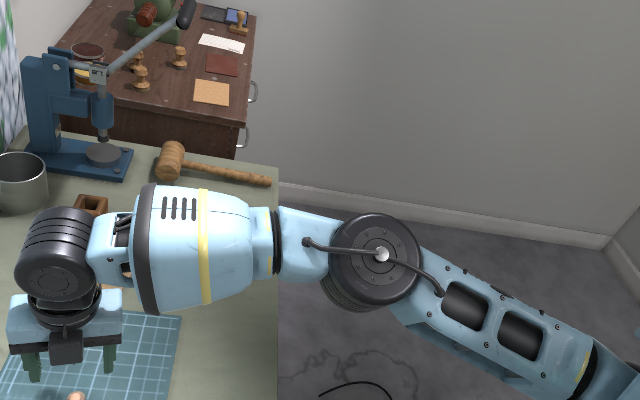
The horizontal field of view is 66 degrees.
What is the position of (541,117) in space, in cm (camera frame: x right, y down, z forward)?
(91.6, -34.1, 203.6)

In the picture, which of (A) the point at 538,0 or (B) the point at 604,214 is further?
(B) the point at 604,214

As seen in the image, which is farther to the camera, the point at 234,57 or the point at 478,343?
the point at 234,57

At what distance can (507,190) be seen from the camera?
2.287 m

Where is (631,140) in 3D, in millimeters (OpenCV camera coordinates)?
(1355, -259, 2142)

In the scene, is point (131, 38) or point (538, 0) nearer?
point (131, 38)

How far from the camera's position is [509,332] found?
1.664 ft

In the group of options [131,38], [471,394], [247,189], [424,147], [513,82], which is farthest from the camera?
[424,147]

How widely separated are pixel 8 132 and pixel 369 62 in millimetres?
1224

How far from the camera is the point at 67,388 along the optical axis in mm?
679

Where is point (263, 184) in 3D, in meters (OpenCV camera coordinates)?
(-0.128, -0.035, 1.111)

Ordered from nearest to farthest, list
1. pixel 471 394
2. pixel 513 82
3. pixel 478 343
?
pixel 478 343, pixel 471 394, pixel 513 82

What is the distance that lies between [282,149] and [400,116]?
504mm

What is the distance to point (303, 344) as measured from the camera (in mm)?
1684

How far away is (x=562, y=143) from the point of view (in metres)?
2.130

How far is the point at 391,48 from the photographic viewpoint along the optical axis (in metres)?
1.801

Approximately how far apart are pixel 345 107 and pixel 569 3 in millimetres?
870

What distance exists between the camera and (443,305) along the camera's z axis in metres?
0.505

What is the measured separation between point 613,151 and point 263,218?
216.8 cm

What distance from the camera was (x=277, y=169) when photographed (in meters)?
1.185

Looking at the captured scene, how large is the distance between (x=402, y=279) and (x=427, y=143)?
65.86 inches

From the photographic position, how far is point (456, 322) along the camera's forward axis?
491 mm

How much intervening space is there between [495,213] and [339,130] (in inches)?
36.16
